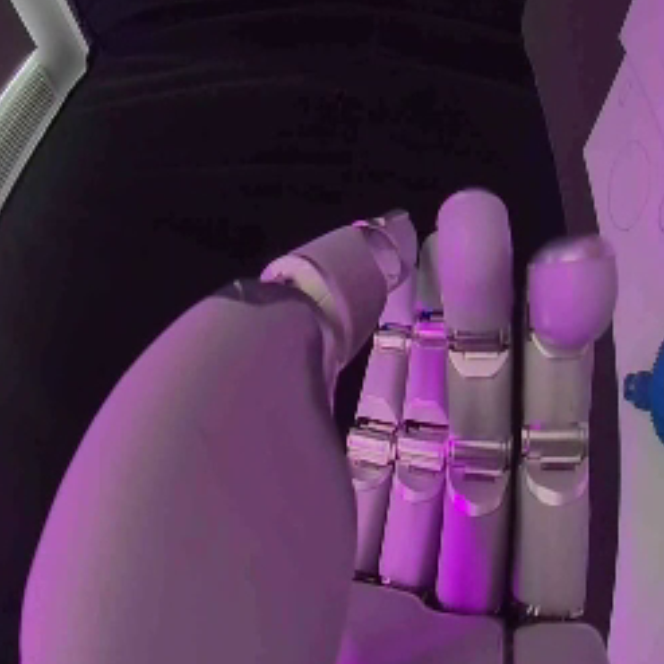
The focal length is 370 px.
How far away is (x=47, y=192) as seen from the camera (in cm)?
96.9

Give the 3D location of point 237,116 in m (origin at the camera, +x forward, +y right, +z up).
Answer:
(0.953, -0.263, 0.498)

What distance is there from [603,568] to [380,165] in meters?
0.768

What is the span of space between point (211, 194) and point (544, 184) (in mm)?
811

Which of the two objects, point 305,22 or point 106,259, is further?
point 305,22

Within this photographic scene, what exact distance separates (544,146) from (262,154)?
0.730m

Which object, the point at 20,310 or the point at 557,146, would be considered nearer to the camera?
the point at 557,146

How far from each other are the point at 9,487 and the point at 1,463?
0.206ft

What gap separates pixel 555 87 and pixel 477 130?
1.442ft

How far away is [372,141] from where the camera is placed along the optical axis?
0.853m

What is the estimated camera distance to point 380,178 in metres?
0.806

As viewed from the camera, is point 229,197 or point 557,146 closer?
point 557,146

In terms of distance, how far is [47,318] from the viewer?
75.5 centimetres

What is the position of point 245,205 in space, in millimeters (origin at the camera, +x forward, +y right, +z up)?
(814, -199, 239)

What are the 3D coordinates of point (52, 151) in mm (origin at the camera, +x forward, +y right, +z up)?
(1069, -1051, 576)

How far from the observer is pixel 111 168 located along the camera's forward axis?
3.130 ft

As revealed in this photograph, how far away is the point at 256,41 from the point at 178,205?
2.063 feet

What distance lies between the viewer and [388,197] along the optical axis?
78.0 centimetres

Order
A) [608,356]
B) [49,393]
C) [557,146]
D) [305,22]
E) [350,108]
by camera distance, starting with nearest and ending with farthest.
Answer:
[608,356], [557,146], [49,393], [350,108], [305,22]

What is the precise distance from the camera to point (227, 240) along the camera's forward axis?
0.780 m

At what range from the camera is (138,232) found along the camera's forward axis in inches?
32.49

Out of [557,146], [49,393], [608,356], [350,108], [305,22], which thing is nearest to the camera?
[608,356]

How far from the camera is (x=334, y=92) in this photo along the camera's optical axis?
0.941 m
